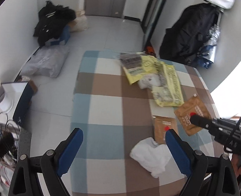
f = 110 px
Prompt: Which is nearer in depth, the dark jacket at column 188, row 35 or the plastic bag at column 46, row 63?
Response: the dark jacket

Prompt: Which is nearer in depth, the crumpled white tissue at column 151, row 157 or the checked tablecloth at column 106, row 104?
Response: the crumpled white tissue

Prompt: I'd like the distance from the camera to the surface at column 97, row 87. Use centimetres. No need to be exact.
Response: about 23 centimetres

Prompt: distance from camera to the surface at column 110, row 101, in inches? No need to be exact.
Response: about 9 inches

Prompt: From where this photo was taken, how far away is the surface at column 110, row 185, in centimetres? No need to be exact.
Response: about 13 centimetres

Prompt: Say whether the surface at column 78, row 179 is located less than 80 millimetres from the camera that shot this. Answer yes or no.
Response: no

